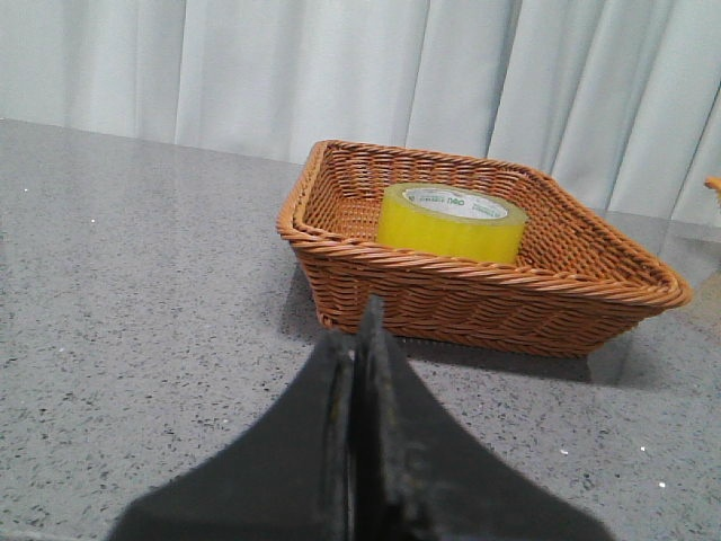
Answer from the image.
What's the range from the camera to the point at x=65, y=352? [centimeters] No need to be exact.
28 cm.
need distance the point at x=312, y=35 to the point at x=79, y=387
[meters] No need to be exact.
0.58 m.
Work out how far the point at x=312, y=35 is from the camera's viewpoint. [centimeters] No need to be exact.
72 cm.
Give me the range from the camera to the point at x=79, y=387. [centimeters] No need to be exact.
26 cm.
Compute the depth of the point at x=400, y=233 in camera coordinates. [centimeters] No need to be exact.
40 cm.
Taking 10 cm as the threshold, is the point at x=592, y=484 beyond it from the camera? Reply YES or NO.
YES.
